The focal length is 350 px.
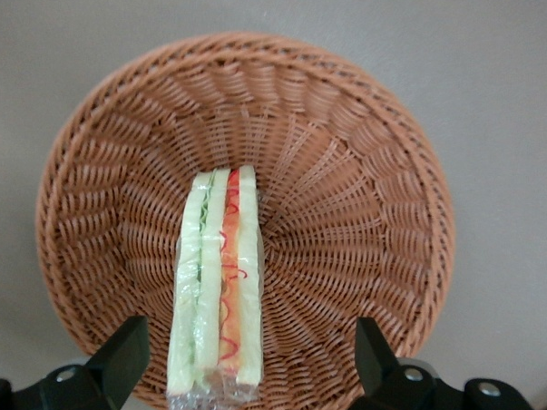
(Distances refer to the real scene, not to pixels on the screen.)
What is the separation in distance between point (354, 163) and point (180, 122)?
13.7 cm

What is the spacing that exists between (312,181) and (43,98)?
0.741 feet

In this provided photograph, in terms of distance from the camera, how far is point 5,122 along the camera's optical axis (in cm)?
29.3

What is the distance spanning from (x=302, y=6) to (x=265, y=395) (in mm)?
306

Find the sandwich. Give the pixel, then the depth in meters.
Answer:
[219,287], 0.201 meters

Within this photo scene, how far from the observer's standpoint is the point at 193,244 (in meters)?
0.22

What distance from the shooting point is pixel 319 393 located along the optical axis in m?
0.28

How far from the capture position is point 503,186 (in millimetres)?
275

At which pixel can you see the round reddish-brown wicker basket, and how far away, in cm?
(351, 215), 27.7 cm

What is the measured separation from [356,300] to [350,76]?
179 millimetres

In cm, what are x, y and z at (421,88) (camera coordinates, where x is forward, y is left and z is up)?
(26.3, -11.2, 8.8)

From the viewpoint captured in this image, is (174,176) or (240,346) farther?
(174,176)

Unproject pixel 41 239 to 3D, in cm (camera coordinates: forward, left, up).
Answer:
(25.1, 16.4, -2.4)

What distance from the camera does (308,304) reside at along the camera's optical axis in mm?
296

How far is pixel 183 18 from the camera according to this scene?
0.27 metres

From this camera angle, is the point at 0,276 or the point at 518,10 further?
the point at 0,276

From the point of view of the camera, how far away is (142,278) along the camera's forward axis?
297 mm

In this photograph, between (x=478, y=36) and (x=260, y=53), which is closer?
(x=260, y=53)

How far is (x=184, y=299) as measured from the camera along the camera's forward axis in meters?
0.20
